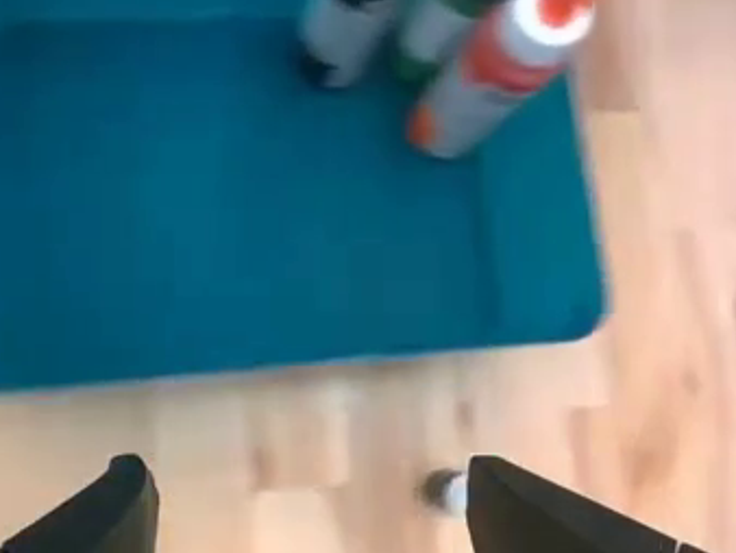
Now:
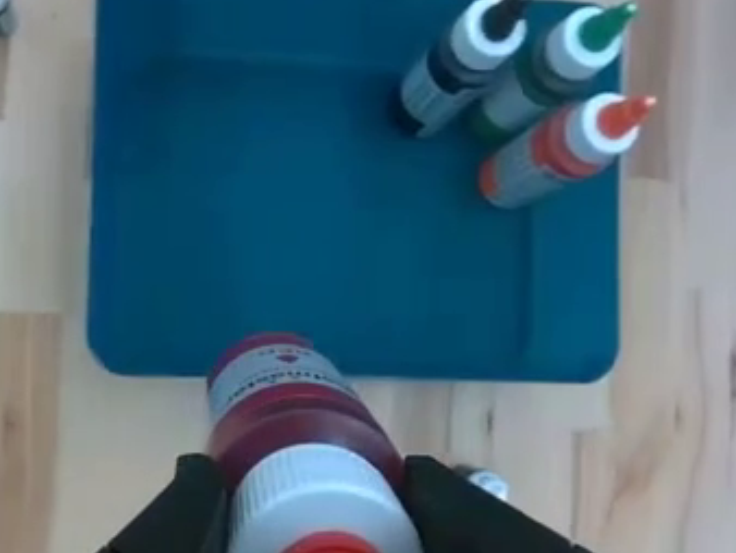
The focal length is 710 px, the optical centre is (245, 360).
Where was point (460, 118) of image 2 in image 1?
[380, 59]
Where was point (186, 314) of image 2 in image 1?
[76, 324]
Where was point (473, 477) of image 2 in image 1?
[453, 484]
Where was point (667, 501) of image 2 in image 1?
[694, 486]
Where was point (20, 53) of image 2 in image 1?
out of view
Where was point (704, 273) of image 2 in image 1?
[690, 211]
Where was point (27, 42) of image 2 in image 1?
out of view
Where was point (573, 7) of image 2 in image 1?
out of view
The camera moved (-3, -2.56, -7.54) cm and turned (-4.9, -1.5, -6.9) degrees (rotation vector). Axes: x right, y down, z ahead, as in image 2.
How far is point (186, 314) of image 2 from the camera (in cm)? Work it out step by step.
In image 1: (76, 324)
Lens distortion: small
With the camera's turn undone = (76, 324) rotated by (4.9, 1.5, 6.9) degrees = (103, 244)
Disparity in x = 103 − 186 = -83 px
Pixels from centre = 103 − 245 = -142 px
Depth = (focal length × move right − pixels from centre × move ahead) / disparity = (710 × (-3) − (-142) × (-7.54)) / (-83) = (-2130 − 1070.68) / (-83) = -3200.68 / (-83) = 38.6 cm
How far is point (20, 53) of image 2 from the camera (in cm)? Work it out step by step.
In image 1: out of view, so can't triangulate
Depth ≈ 37.7 cm
